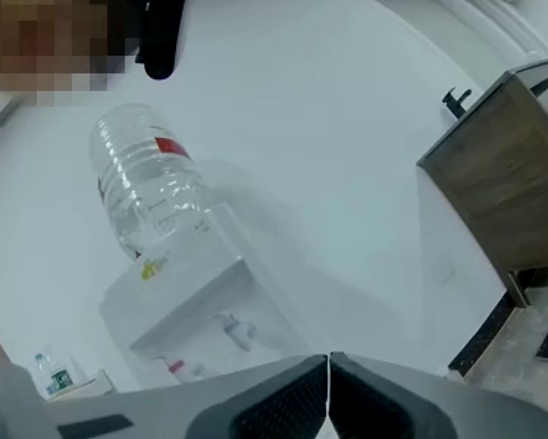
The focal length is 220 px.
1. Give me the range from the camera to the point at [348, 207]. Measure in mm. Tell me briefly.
686 mm from the camera.
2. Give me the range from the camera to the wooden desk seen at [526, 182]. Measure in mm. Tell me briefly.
351 mm from the camera.
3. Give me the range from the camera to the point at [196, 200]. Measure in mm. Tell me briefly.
476 mm from the camera.
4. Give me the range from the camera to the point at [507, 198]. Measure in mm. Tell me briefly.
428 mm from the camera.
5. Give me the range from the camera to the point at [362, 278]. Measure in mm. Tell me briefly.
620 mm from the camera.
